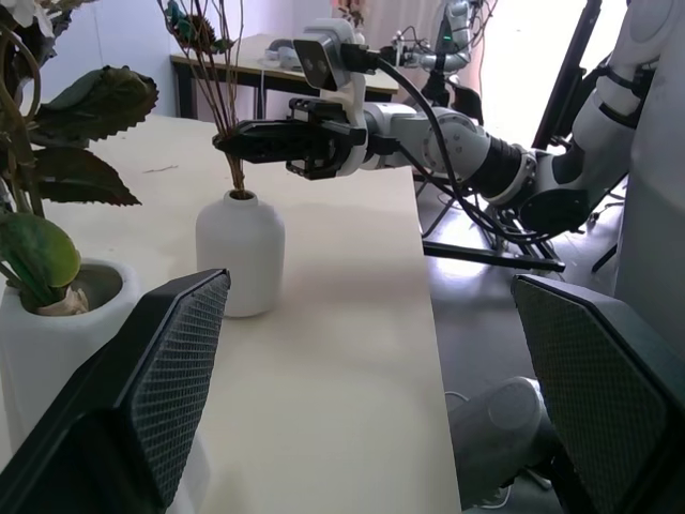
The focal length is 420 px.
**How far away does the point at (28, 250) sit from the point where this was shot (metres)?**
0.134 metres

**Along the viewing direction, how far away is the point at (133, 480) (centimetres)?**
6.1 centimetres

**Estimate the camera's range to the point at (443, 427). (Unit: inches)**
11.8 inches

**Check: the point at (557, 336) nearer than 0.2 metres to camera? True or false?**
true

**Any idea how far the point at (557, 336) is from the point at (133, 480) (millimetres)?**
77 millimetres

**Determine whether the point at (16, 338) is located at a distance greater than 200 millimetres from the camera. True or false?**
false

